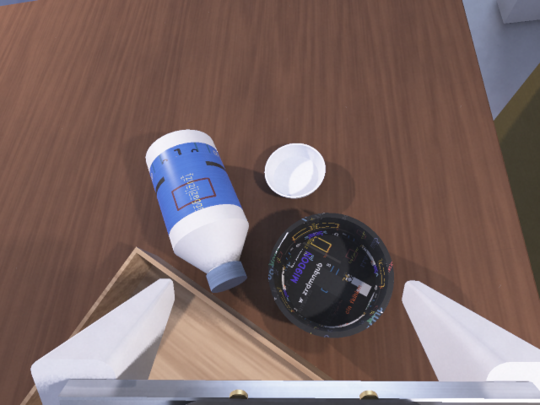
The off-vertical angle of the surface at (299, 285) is 90°.
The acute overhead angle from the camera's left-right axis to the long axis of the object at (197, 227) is 66°.
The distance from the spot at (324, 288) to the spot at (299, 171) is 113 mm.
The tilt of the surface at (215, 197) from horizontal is 37°.
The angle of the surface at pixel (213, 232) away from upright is 50°.
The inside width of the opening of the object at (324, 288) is 84 mm.
